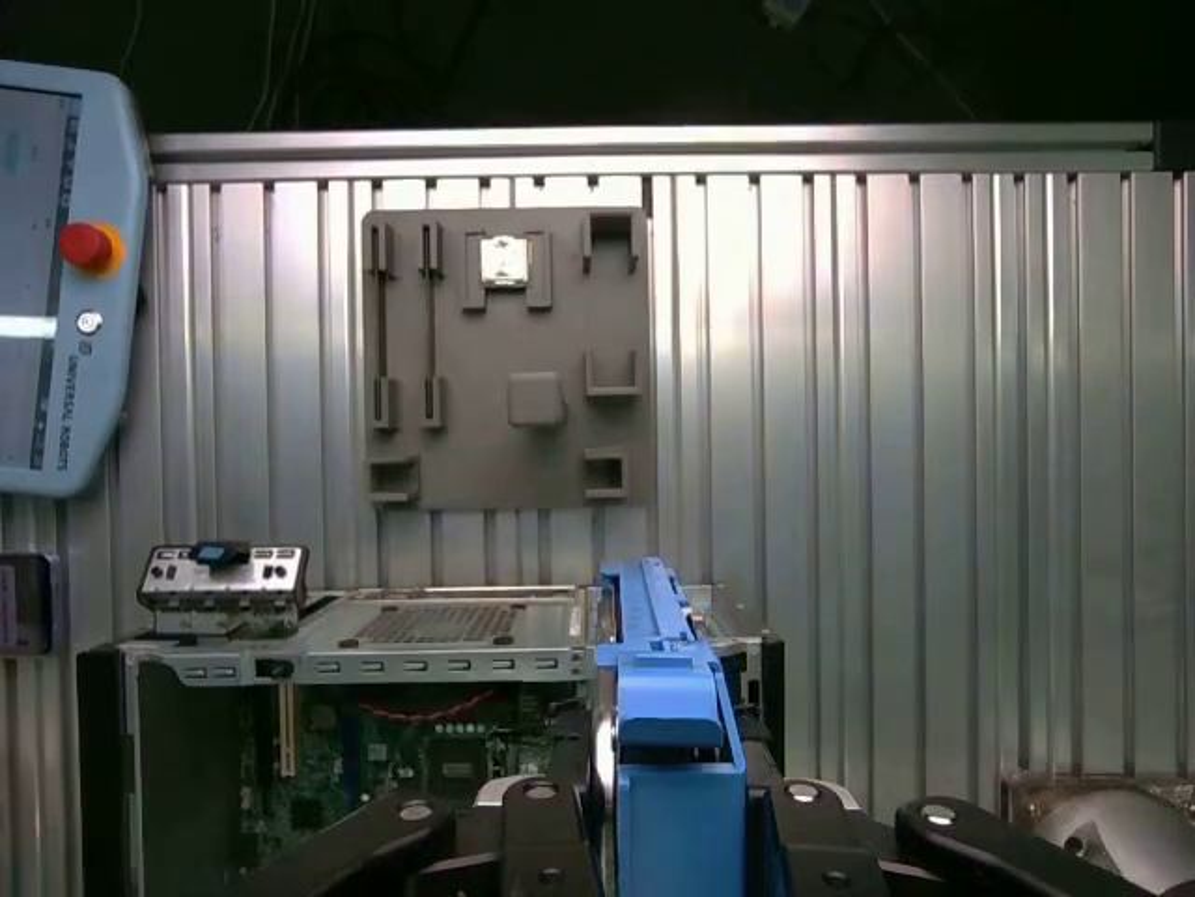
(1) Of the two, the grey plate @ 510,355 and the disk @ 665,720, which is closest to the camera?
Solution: The closer one is the disk.
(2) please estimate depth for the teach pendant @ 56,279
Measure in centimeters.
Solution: Roughly 50.5 centimeters.
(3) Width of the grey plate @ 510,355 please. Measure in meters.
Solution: Probably around 0.206 meters.
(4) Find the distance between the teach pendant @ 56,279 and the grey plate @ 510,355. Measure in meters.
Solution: Around 0.316 meters.
